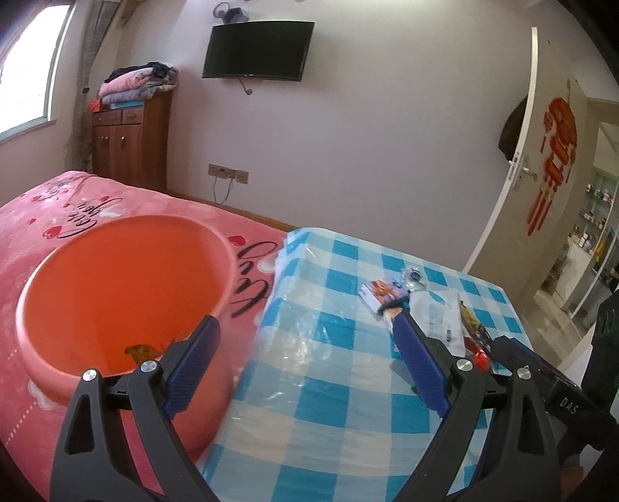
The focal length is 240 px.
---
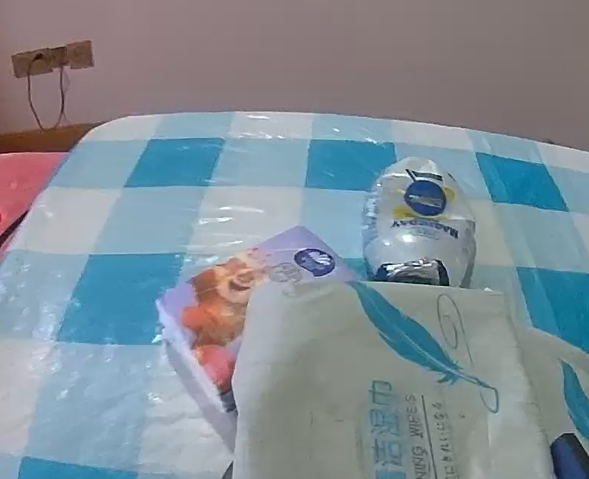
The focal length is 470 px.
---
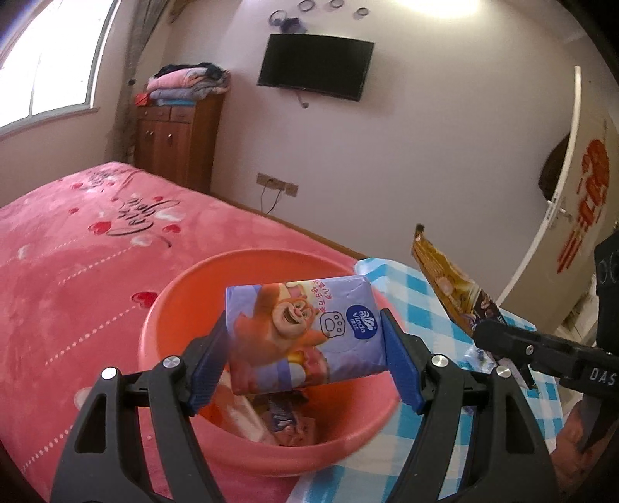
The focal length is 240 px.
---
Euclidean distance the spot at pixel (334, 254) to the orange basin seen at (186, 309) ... 0.587 metres
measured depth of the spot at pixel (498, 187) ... 1.085 metres
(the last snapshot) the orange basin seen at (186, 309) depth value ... 0.192 metres
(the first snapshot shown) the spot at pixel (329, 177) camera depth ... 1.457 metres
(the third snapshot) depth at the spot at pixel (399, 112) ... 1.165 metres
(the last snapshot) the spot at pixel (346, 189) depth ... 1.518 metres
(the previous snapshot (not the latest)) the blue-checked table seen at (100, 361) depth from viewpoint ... 0.187 metres
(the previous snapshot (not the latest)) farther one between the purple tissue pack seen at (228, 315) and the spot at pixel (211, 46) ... The spot at pixel (211, 46)
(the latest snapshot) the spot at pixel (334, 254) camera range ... 0.743 metres
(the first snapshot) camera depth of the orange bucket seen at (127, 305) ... 0.230 metres
